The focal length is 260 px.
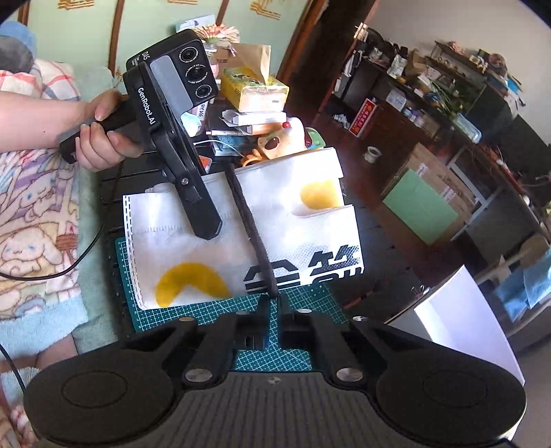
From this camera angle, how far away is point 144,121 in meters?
0.13

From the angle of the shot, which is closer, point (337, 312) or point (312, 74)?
point (337, 312)

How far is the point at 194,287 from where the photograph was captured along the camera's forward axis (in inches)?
6.08

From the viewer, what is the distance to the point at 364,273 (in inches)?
17.51

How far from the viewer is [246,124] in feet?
1.45

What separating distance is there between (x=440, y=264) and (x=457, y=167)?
738mm

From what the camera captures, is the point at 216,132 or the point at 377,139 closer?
the point at 216,132

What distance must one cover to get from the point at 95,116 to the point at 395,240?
148.4 cm

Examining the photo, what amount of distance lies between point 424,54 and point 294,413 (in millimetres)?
2469

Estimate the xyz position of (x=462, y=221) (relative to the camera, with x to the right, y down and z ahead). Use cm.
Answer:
(117.0, -11.4, 129.2)

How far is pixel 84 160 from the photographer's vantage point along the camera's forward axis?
186 millimetres

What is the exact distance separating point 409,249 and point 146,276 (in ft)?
4.94

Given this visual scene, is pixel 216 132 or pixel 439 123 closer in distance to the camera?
pixel 216 132

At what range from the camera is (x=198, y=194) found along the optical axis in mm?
148

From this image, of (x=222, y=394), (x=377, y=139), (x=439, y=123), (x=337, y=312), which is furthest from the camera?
(x=377, y=139)

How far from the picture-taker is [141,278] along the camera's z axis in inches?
5.88

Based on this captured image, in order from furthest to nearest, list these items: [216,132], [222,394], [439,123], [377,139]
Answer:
1. [377,139]
2. [439,123]
3. [216,132]
4. [222,394]

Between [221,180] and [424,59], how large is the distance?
2.28m

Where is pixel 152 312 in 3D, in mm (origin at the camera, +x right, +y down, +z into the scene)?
(-152, 88, 278)

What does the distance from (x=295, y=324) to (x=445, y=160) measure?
6.480ft

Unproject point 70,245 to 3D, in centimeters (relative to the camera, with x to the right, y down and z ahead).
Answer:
(-27.6, 0.7, 26.0)

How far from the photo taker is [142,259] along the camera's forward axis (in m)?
0.15

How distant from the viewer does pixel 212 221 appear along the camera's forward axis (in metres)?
0.15
